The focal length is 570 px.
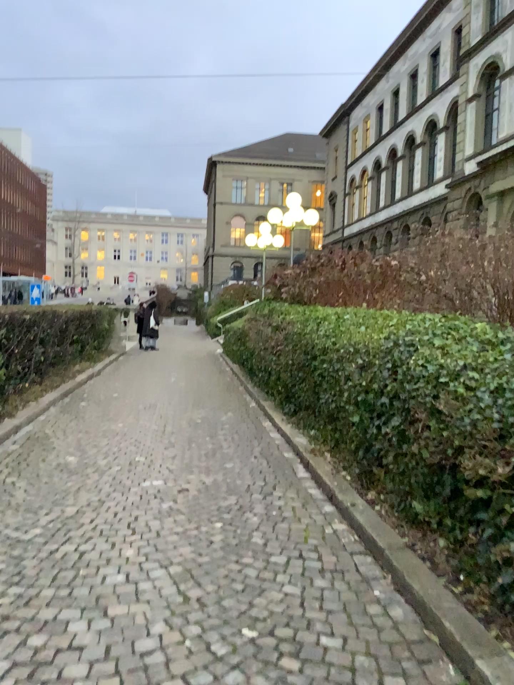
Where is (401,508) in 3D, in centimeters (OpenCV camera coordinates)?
(91, 109, 356)

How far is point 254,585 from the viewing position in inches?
113

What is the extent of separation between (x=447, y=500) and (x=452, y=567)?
367mm

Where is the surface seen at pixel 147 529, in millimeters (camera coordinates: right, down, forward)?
(-686, 1229, 3574)

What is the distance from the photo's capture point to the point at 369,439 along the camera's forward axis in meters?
4.30

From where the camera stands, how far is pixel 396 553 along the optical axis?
10.4ft

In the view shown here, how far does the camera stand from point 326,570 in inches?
121

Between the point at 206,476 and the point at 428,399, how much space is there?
2.02 meters

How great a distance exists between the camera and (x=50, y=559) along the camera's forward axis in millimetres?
3148

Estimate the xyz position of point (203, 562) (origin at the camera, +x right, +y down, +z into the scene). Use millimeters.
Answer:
(-290, 1255, 3131)

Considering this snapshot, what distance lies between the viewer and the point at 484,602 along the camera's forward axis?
257cm

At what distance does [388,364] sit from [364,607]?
2.05 meters

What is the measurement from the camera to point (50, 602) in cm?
269

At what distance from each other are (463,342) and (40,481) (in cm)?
342

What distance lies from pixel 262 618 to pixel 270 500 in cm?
155

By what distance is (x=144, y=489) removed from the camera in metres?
4.33

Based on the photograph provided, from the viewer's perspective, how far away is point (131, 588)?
283 cm
